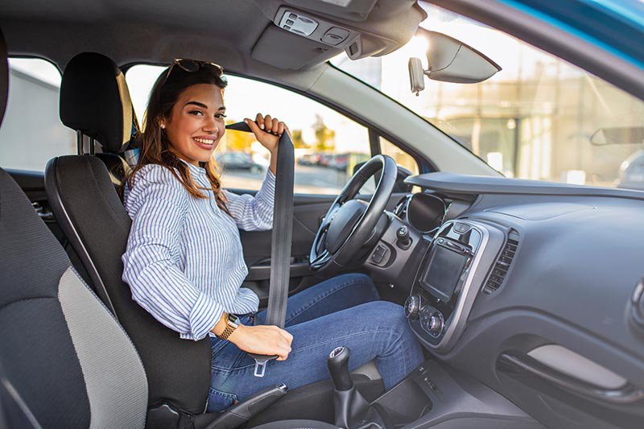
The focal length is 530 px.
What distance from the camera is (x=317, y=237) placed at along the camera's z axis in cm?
210

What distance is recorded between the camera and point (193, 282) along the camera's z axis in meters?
1.45

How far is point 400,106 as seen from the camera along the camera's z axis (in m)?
2.32

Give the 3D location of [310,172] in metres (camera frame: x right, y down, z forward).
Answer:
(-0.09, -0.32, 4.05)

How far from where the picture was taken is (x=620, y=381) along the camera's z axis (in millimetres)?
998

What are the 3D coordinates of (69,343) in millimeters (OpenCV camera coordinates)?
(-499, 255, 1055)

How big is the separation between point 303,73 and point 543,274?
1.44 meters

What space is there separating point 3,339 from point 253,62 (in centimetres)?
170

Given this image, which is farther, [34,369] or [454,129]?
[454,129]

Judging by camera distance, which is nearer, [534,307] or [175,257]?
[534,307]

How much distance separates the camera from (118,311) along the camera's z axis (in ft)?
4.37

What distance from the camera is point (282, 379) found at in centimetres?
145

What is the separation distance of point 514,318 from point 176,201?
893 millimetres

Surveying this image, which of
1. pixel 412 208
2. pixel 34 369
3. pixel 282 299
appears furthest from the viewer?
pixel 412 208

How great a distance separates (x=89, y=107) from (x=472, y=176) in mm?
1257

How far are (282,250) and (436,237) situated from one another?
1.61 ft

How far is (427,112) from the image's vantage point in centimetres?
238

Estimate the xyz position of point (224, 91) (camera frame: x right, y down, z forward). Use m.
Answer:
(-0.33, -0.42, 1.82)

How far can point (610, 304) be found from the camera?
3.28 feet

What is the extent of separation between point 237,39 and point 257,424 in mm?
1493

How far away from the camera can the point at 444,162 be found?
231 centimetres

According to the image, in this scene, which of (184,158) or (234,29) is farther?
(234,29)

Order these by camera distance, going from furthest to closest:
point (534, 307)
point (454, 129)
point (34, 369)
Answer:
point (454, 129), point (534, 307), point (34, 369)
